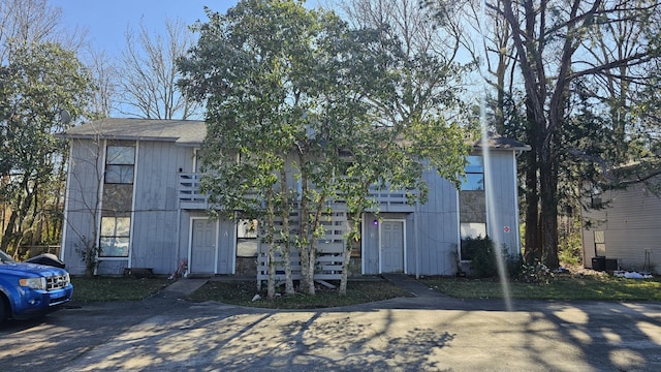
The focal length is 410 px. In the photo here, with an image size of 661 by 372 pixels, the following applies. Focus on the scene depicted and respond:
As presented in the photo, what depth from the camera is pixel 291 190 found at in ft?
35.5

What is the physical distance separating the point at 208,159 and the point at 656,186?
52.7 ft

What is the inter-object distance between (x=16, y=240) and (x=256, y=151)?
1439cm

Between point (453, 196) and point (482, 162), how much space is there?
1.84 meters

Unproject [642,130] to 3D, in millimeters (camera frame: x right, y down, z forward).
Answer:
(12298, -2175, 16172)

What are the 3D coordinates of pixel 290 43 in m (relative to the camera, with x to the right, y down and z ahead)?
(-0.92, -3.29, 9.52)

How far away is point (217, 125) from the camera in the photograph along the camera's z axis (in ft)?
32.5

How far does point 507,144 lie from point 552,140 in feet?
10.7

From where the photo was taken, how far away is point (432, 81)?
10.5 m

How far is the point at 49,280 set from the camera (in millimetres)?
7629

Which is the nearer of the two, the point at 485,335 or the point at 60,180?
the point at 485,335

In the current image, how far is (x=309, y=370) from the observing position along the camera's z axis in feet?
17.6

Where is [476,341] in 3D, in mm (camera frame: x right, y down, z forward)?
(2409, 2563, 6773)

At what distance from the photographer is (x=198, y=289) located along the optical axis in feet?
38.4

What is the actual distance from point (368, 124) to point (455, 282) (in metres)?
6.81

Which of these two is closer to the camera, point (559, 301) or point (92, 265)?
point (559, 301)

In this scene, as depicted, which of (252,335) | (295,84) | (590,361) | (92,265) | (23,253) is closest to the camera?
(590,361)

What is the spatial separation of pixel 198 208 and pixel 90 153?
4.91 metres

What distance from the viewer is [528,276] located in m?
14.2

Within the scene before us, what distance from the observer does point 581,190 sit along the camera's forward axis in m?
20.0

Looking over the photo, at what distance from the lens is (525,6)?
689 inches

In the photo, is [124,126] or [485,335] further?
[124,126]

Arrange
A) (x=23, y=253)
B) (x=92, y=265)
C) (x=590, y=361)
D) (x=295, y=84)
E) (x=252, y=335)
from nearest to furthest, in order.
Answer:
(x=590, y=361), (x=252, y=335), (x=295, y=84), (x=92, y=265), (x=23, y=253)
